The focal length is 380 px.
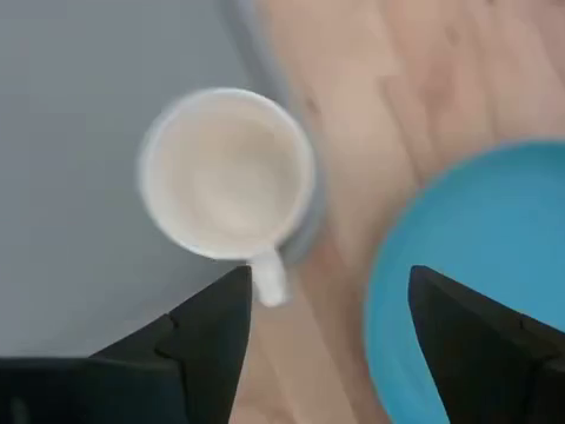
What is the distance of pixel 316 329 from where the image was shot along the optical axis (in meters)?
0.304

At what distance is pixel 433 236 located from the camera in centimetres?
28.8

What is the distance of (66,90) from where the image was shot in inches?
11.61

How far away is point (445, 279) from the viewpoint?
0.303ft

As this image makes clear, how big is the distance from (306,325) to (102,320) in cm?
15.8

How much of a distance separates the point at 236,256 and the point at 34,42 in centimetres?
23.7

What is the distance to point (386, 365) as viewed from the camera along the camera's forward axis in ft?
0.926

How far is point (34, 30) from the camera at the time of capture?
294mm

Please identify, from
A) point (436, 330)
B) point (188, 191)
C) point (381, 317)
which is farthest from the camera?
point (381, 317)

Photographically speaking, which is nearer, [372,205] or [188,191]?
[188,191]

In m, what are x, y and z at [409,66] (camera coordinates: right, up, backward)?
(0.100, 0.115, -0.299)

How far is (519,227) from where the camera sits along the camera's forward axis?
11.53 inches

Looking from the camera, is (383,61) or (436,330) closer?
(436,330)

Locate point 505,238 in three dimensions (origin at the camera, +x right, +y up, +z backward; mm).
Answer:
(176, -21, -294)

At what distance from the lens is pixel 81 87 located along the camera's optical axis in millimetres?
295

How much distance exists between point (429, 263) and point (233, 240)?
0.160 m

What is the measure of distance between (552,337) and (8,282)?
1.168ft

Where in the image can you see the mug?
(225, 171)
